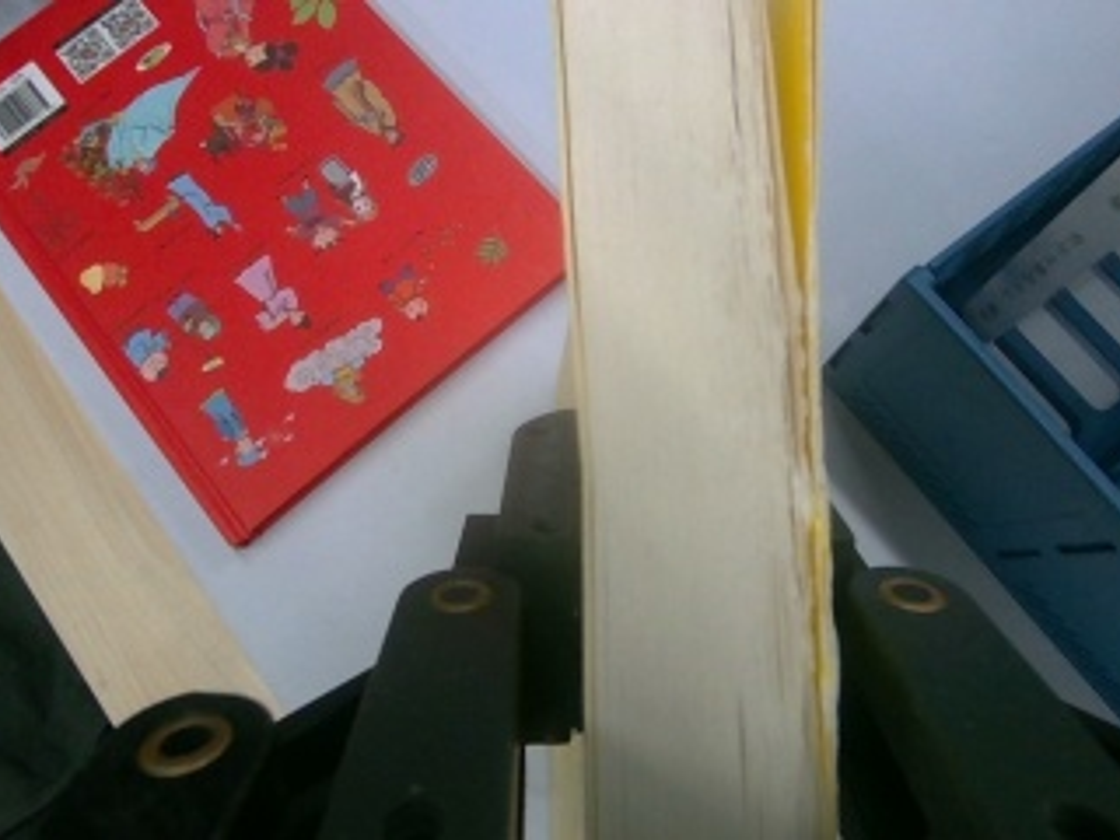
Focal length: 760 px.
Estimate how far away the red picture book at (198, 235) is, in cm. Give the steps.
Actual span: about 17.3 cm
Endpoints: (75, 327), (427, 67)
Span in pixels = sqrt((427 - 75)^2 + (327 - 67)^2) = 438 px
Depth = focal length * actual span / span in pixels = 760 * 17.3 / 438 = 30.0 cm
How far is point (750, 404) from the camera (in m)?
0.072
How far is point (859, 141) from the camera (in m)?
0.299
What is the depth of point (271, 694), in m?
0.285
